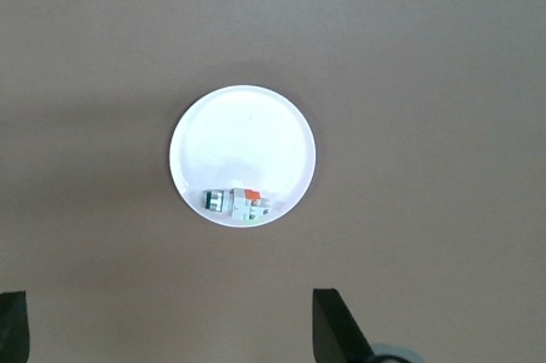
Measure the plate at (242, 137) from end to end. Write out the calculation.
Actual size ≈ 18.5 cm
Edges: (169, 156), (314, 156)
Size in the image = 314 - 169 = 145 px
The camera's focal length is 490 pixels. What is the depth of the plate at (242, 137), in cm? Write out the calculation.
Distance from the camera = focal length · actual size / size in the image = 490 · 18.5 / 145 = 62.5 cm
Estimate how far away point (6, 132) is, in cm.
62.9
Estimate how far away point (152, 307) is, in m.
0.67
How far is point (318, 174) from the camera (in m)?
0.64
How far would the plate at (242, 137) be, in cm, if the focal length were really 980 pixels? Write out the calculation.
Distance from the camera = focal length · actual size / size in the image = 980 · 18.5 / 145 = 125.0 cm
